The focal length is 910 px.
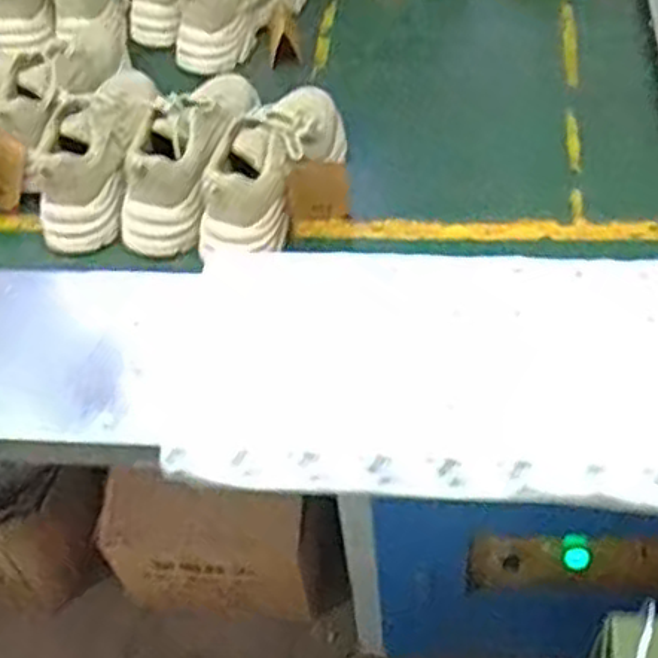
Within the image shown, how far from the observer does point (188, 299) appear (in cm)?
106.3

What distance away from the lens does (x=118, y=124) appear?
3.931 feet

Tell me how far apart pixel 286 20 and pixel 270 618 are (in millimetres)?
948

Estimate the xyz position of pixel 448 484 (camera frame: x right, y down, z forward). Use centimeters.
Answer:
(11.9, 15.5, 90.0)

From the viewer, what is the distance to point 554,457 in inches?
35.21

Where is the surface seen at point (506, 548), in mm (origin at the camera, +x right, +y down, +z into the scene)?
(222, 274, 1129)

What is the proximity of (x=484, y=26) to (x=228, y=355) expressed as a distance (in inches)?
30.46

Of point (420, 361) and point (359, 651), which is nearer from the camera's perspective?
point (420, 361)

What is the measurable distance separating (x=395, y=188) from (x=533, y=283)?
0.928ft

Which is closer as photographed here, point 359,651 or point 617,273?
point 617,273

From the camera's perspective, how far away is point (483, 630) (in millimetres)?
1408

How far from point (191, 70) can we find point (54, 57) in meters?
0.239

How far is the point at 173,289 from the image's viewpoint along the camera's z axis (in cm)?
107.6

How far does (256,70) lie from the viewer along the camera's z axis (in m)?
1.417

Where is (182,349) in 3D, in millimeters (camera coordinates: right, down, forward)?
(-163, 23, 1019)

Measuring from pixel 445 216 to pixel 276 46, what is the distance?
42.7cm

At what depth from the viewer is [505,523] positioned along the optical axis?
1117 mm

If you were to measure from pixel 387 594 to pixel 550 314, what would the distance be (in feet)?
1.517

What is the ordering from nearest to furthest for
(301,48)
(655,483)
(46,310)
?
(655,483) < (46,310) < (301,48)

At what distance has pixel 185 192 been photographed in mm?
1148

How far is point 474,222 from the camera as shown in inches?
45.95

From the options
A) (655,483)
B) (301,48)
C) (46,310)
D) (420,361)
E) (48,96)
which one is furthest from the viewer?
(301,48)

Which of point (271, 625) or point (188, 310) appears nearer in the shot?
point (188, 310)
